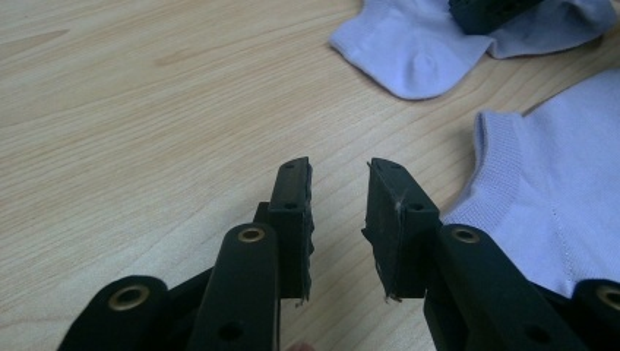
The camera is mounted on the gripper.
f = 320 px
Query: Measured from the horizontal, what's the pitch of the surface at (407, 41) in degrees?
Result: 6°
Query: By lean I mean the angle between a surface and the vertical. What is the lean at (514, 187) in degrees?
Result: 65°
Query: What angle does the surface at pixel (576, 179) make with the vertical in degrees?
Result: 86°
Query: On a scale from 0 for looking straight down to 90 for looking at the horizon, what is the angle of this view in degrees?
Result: 28°
